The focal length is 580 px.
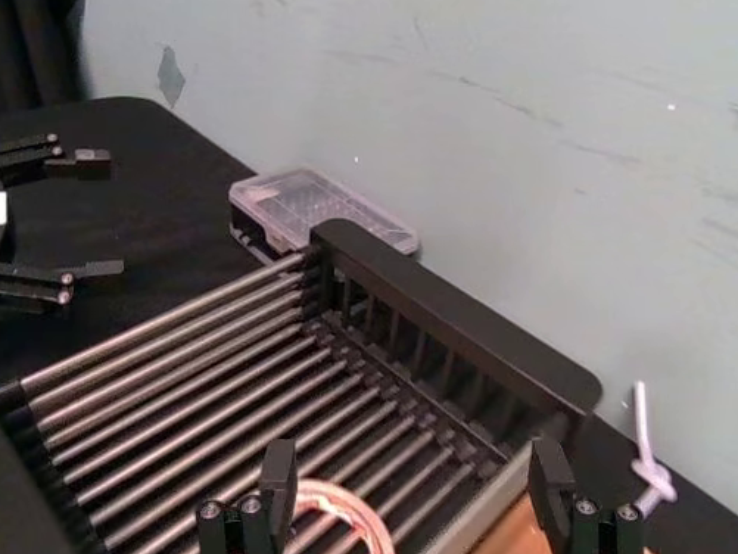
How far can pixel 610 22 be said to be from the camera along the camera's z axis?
315 millimetres

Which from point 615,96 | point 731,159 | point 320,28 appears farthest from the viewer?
point 320,28

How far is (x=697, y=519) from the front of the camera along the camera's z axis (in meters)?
0.338

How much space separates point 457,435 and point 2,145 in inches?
12.34

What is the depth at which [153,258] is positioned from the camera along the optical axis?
507 mm

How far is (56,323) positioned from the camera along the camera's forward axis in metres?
0.433

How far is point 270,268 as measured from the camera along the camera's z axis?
38.1 cm

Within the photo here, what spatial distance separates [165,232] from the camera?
1.775 feet

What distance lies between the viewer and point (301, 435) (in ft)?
1.161

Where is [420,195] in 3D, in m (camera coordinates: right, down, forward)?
(0.043, -0.067, 0.477)

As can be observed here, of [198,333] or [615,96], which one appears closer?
[615,96]

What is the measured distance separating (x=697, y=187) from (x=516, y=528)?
0.206 m

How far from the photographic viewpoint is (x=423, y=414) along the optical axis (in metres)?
0.373

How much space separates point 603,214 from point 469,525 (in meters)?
0.211

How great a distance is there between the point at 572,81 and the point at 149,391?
12.39 inches

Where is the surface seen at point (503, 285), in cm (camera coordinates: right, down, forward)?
(10.2, 0.6, 43.8)

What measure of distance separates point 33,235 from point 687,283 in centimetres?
51.8

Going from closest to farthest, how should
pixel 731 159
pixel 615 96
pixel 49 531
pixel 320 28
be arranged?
pixel 49 531 < pixel 731 159 < pixel 615 96 < pixel 320 28

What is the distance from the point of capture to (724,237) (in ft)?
0.999

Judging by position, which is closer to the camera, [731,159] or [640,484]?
[731,159]

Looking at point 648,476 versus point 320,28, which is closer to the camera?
point 648,476

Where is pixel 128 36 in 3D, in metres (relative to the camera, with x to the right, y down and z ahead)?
(-0.332, -0.334, 0.817)

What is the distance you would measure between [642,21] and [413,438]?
0.275 m
